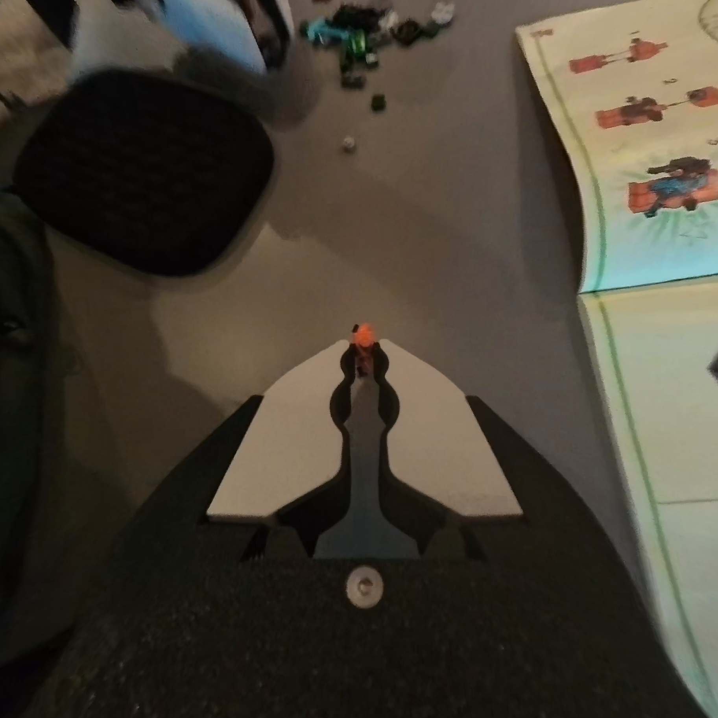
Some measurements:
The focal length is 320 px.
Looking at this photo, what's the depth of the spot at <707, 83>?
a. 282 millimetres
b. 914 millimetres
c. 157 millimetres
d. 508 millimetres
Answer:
c.
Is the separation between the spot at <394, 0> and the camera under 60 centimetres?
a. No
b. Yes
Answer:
b.
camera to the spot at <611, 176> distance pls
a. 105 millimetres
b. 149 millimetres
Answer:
b.
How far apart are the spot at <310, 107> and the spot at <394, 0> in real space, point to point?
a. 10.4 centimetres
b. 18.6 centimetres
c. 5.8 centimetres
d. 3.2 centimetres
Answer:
a.
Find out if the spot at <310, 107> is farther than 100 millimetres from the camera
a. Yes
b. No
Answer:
a.
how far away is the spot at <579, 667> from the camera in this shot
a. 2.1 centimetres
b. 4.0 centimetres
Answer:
b.
